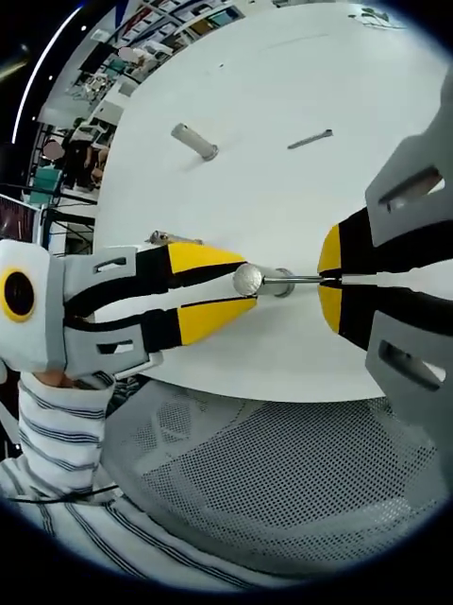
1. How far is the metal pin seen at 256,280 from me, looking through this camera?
About 4.6 in.
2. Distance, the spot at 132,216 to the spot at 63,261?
About 9.9 in.
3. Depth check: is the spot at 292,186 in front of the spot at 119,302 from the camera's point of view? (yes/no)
yes
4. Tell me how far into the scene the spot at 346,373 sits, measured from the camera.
I'd say 5.4 in.
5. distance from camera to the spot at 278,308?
The depth is 6.9 in.
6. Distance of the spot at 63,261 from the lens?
4.1 in or so.
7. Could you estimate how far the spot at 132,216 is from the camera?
It's 12.6 in away.
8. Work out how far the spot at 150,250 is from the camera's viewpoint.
Around 4.6 in.
